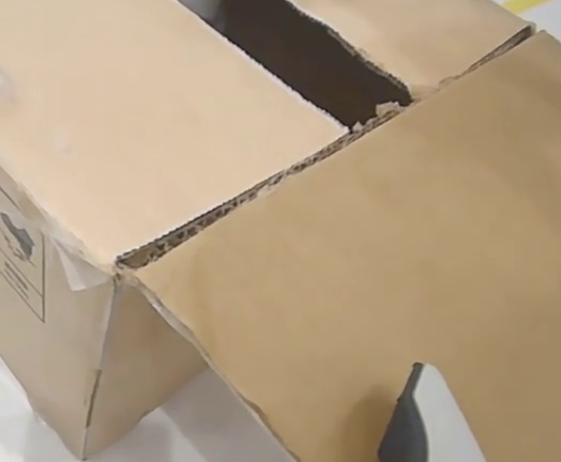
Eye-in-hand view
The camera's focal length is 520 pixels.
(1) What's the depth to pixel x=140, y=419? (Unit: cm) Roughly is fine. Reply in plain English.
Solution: The distance between the lens and pixel x=140, y=419 is 26 centimetres.
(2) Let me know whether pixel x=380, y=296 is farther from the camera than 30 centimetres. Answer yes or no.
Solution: No
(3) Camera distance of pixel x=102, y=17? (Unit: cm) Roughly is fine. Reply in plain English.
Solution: The camera is separated from pixel x=102, y=17 by 20 centimetres.
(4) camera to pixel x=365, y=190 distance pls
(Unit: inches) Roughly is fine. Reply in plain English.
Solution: Pixel x=365, y=190 lies at roughly 7 inches from the camera.
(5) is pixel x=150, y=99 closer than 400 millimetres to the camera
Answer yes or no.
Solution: Yes
